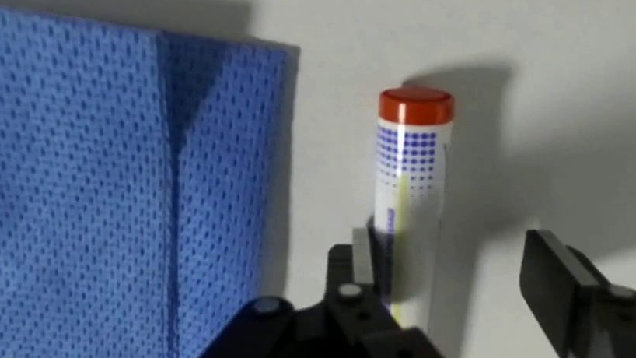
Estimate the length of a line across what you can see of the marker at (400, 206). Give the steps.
Actual span ≈ 1.9 cm
Opposite edges: (375, 205), (441, 210)
Span in the image = √((441 − 375)² + (210 − 205)²) = 66 px
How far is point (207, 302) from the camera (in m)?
0.179
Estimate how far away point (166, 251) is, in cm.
17.1
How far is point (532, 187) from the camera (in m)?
0.172
